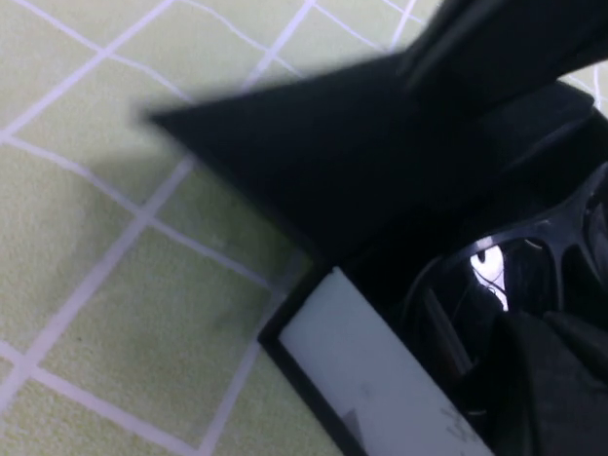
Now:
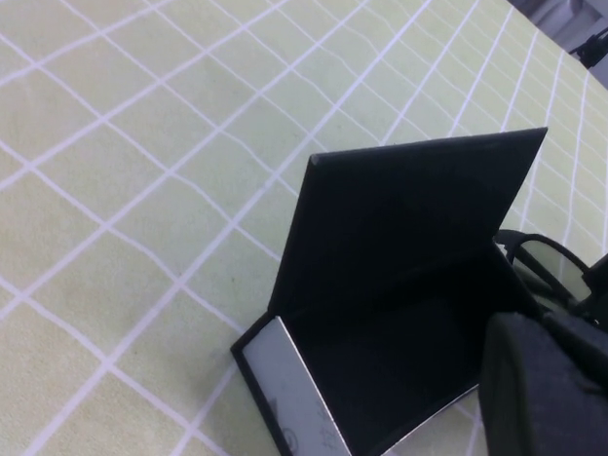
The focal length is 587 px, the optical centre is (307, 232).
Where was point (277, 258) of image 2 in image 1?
hidden
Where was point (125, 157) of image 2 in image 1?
[27, 33]
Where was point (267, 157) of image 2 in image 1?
[254, 31]
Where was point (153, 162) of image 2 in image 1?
[76, 39]
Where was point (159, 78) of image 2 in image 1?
out of view
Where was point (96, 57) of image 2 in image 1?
out of view
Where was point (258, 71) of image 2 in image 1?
out of view
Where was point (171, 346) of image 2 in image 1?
[144, 319]
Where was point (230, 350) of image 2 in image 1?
[246, 312]
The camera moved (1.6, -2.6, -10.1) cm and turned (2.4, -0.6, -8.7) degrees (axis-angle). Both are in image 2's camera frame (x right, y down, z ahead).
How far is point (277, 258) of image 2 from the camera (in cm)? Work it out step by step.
Match in image 1: hidden, so can't triangulate
Depth ≈ 28.7 cm
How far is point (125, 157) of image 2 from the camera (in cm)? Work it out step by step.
Match in image 1: (27, 33)
Lens distortion: small
With the camera's turn undone = (27, 33) rotated by (-2.4, 0.6, 8.7) degrees = (69, 22)
Disparity in y = 22 - 157 = -135 px
Pixels from centre = 22 - 232 = -210 px
Depth = (focal length * move down - pixels from centre * move ahead) / disparity = (587 * (-2.6) - (-210) * (-10.1)) / (-135) = (-1526.2 - 2121) / (-135) = -3647.2 / (-135) = 27.0 cm
